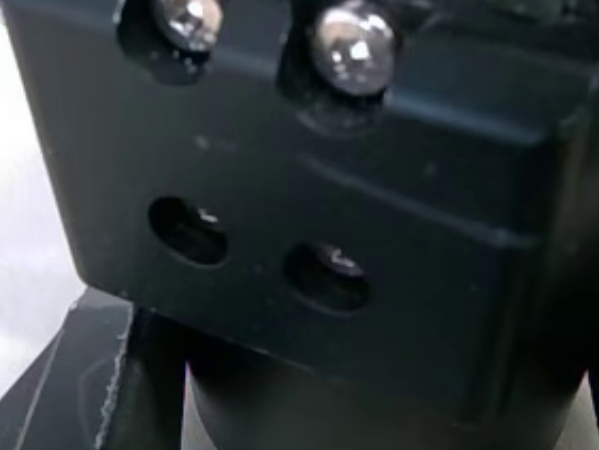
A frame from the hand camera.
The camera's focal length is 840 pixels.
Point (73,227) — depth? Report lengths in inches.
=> 2.5 inches.
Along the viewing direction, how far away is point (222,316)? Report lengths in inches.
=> 2.4 inches.
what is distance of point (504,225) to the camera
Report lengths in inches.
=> 2.0 inches.
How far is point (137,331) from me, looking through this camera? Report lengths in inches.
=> 2.9 inches.
